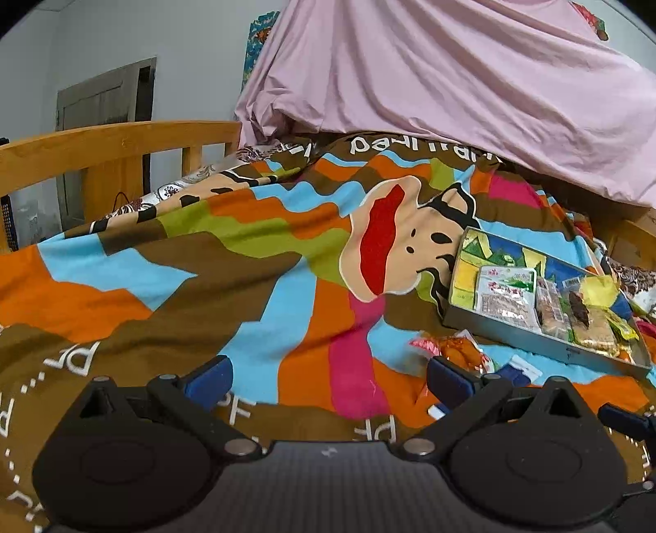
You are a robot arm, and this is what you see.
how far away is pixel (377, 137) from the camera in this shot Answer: Looks like 26.2 inches.
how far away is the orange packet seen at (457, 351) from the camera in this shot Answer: Looks like 10.8 inches.
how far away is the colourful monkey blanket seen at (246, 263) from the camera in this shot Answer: Looks like 10.9 inches.
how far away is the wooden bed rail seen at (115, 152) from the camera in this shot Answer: Looks like 12.8 inches.
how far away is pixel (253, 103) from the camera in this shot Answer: Looks like 28.5 inches.
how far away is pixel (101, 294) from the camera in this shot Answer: Looks like 6.7 inches.
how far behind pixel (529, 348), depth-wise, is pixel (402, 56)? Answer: 14.2 inches more distance.
